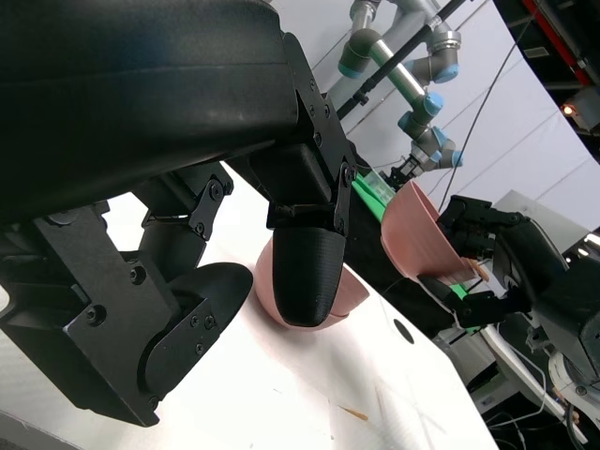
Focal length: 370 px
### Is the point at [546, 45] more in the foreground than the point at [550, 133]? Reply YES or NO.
NO.

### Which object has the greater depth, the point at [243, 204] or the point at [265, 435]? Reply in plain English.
In this photo, of the point at [243, 204] and the point at [265, 435], the more distant one is the point at [243, 204].

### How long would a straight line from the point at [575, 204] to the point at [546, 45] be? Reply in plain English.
The 3D distance between the point at [575, 204] and the point at [546, 45] comes to 2329 mm.

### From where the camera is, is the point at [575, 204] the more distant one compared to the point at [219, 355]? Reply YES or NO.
YES.

